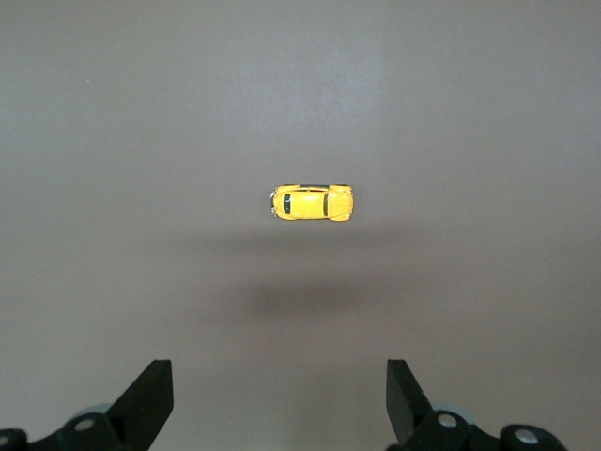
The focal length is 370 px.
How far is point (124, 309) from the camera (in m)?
0.534
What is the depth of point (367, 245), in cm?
51.2
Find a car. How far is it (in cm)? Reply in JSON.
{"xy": [295, 202], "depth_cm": 46.7}
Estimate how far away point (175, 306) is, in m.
0.532
